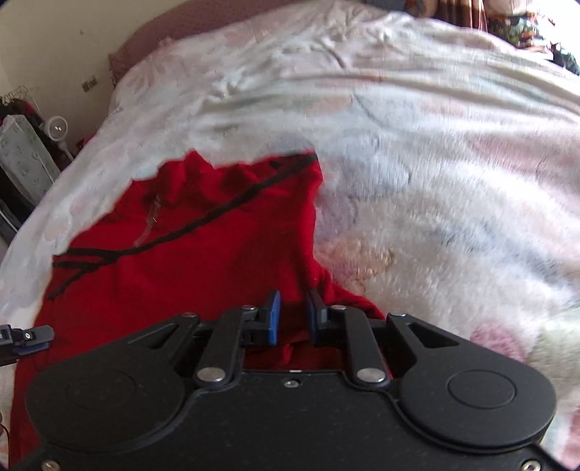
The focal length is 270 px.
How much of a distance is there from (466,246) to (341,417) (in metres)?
0.15

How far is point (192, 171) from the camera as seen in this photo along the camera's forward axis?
1.043 feet

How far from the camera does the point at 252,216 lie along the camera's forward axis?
0.24 metres

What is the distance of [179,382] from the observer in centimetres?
5.1

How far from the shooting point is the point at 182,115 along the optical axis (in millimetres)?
583

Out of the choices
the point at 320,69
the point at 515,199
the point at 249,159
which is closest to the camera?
the point at 515,199

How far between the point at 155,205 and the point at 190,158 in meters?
0.08

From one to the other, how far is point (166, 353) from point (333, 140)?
275 mm

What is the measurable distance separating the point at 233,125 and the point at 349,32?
0.77 meters

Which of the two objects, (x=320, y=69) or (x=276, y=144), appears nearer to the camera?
(x=276, y=144)

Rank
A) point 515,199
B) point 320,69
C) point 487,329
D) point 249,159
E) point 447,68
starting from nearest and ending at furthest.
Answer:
1. point 487,329
2. point 515,199
3. point 249,159
4. point 447,68
5. point 320,69

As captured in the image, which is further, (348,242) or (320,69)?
(320,69)

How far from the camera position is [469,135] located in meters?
0.23

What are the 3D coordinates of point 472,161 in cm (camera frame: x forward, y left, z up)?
(20.4, -17.0, 6.6)

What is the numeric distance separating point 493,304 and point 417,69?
17.79 inches

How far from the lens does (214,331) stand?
0.258 feet

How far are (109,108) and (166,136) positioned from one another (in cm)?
112.3

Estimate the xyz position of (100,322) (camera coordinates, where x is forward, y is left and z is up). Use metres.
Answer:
(0.191, 0.175, -0.083)

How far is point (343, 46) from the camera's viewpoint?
66.1 centimetres

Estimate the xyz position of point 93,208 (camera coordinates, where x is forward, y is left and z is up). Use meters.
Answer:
(0.417, 0.380, 0.045)

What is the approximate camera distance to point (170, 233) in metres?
0.26

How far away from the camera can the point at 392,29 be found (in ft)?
2.35

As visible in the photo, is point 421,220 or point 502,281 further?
point 421,220
